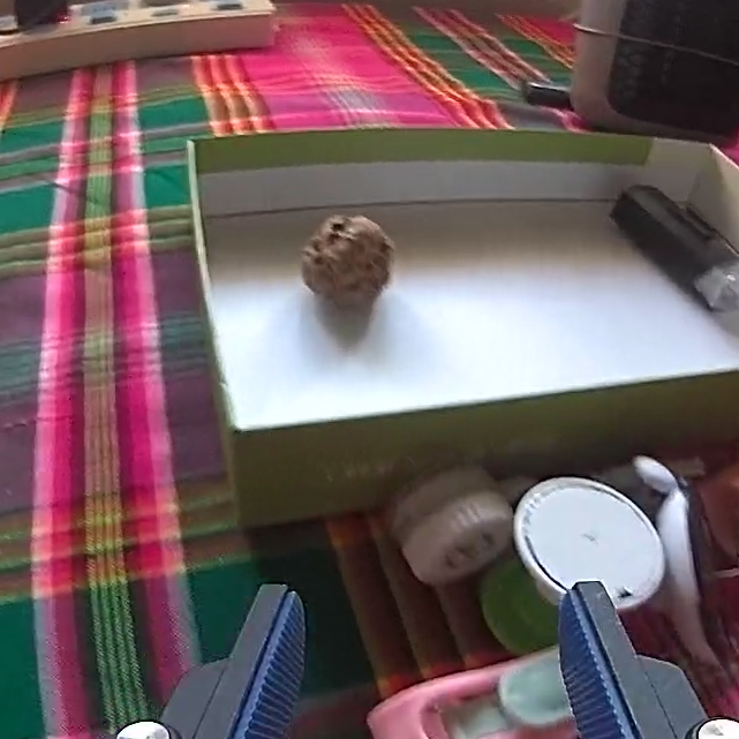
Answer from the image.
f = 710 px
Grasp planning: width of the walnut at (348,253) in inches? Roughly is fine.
Approximately 1 in.
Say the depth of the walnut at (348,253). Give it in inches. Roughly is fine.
It's roughly 8 in from the lens.
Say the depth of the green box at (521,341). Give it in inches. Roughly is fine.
It's roughly 9 in from the lens.
